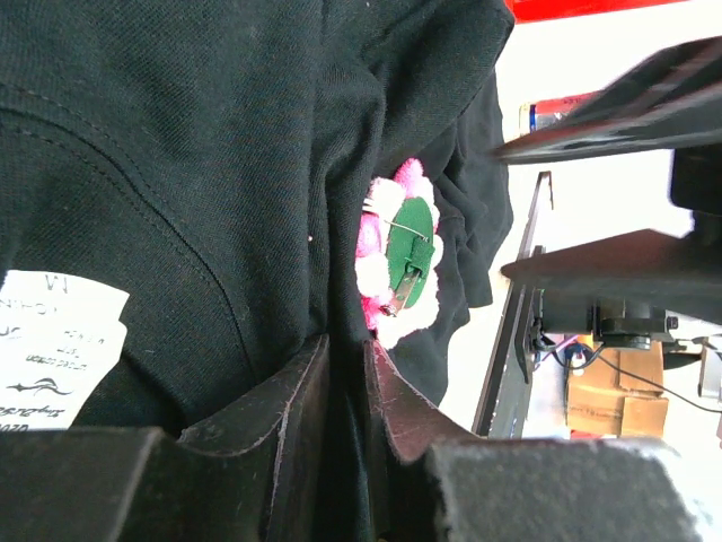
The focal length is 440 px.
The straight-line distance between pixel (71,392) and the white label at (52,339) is 1.1 centimetres.
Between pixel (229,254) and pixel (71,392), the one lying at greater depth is pixel (229,254).
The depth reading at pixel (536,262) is 16.6 centimetres.
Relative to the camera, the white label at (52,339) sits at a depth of 7.6 centimetres.
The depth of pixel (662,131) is 12.0 centimetres.
